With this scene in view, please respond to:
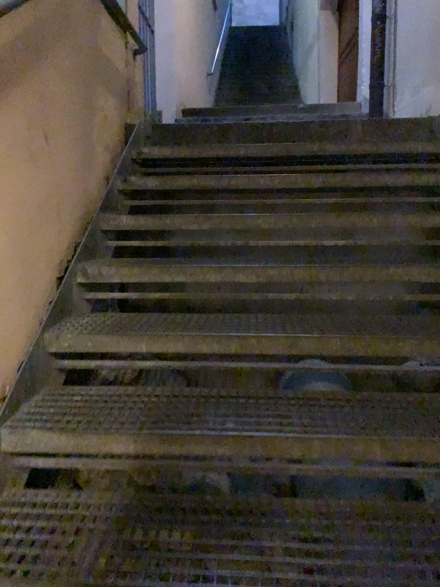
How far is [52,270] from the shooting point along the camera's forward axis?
1.65 metres

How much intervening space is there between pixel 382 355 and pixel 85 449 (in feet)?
2.83

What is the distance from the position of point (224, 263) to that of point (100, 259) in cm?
46

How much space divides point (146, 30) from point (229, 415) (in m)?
3.95

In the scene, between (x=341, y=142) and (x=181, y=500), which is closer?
(x=181, y=500)

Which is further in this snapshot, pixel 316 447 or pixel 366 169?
pixel 366 169

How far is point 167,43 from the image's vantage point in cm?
455

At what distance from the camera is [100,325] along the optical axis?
60.7 inches

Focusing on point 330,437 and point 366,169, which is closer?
point 330,437

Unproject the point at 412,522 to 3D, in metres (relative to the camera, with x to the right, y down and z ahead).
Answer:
(0.44, 0.54, 1.11)

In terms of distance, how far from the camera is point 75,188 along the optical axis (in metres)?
1.92

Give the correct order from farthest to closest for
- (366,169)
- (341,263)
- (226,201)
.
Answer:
(366,169)
(226,201)
(341,263)

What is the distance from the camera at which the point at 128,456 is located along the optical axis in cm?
121

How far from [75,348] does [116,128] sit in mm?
1562

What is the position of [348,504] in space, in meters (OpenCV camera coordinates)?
(0.30, 0.50, 1.12)

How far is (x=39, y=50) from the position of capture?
1644mm

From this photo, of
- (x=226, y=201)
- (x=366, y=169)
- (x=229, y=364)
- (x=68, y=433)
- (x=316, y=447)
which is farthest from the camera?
(x=366, y=169)

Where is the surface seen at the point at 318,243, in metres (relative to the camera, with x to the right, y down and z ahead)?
(0.39, -0.17, 1.89)

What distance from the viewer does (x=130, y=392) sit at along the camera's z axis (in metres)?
1.43

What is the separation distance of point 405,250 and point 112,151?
1510 millimetres

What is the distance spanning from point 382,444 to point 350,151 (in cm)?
174

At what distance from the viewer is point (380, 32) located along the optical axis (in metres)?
3.78

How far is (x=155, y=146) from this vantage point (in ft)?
9.03
